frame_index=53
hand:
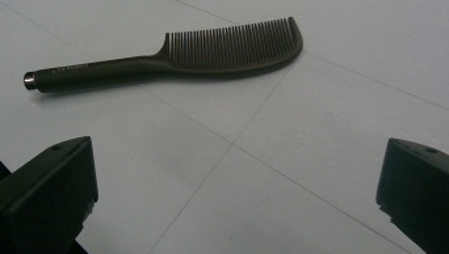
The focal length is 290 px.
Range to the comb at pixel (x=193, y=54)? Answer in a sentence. The comb at pixel (x=193, y=54) lies at roughly 225 millimetres from the camera.
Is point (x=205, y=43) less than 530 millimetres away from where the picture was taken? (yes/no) yes
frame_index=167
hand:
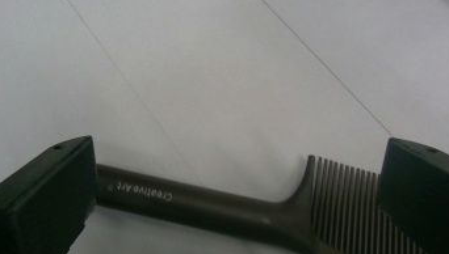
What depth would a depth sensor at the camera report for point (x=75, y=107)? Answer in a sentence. The image puts point (x=75, y=107) at a depth of 155 millimetres.
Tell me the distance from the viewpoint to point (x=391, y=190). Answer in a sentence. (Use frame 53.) Point (x=391, y=190) lies at roughly 90 millimetres from the camera.
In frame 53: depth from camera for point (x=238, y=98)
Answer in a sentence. The distance between the lens and point (x=238, y=98) is 209 millimetres.
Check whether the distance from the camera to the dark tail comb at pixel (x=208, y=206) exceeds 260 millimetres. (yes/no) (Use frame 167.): no
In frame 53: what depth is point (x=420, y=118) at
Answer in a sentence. Point (x=420, y=118) is at a depth of 185 millimetres.
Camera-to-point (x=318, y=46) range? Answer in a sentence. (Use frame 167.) Point (x=318, y=46) appears at a camera distance of 163 millimetres.
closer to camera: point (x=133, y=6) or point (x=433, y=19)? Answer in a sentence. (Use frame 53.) Of point (x=133, y=6) and point (x=433, y=19), nearest the camera position is point (x=433, y=19).
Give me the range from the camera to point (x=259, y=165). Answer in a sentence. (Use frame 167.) Point (x=259, y=165) is at a depth of 147 millimetres.
